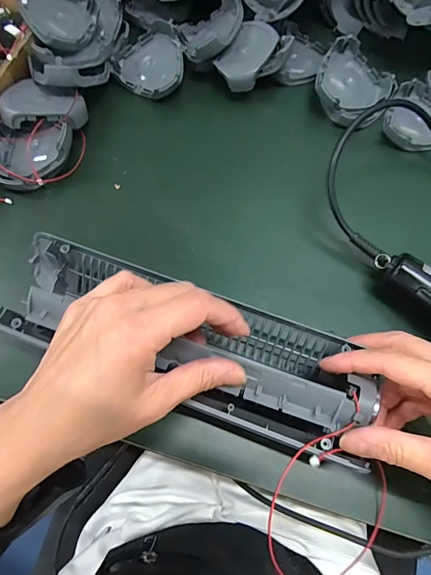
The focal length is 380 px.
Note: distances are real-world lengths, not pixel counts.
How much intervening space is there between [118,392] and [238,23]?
1.324 ft

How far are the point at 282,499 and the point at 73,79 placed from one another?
1.584 ft

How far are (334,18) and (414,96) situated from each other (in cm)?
13.9

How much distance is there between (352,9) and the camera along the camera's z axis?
1.522 ft

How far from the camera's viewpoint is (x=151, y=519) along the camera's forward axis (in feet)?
1.373

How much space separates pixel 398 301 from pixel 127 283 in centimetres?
23.4

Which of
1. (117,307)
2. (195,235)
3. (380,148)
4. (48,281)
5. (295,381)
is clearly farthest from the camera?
(380,148)

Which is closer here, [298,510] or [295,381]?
[295,381]

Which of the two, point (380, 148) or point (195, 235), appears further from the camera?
point (380, 148)

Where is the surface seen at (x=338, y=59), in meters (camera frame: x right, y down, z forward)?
(0.138, -0.256, 0.431)

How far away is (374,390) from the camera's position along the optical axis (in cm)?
27.0

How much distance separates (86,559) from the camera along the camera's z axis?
41.1 cm

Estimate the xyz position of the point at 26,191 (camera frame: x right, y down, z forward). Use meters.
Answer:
(-0.187, -0.095, 0.380)

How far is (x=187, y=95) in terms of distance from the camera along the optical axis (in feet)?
1.442

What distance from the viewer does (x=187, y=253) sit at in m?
0.370

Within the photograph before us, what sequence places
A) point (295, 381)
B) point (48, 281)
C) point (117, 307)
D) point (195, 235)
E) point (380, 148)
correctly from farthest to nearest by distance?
point (380, 148), point (195, 235), point (48, 281), point (295, 381), point (117, 307)

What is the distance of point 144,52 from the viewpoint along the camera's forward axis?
439 mm

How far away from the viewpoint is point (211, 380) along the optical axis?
0.237 meters

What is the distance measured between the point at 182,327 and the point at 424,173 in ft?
1.127

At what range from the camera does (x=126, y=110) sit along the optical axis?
0.426 m

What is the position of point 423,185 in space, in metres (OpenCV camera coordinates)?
(0.224, -0.110, 0.412)

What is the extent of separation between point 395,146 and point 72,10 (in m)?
0.388

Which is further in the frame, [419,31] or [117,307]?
[419,31]
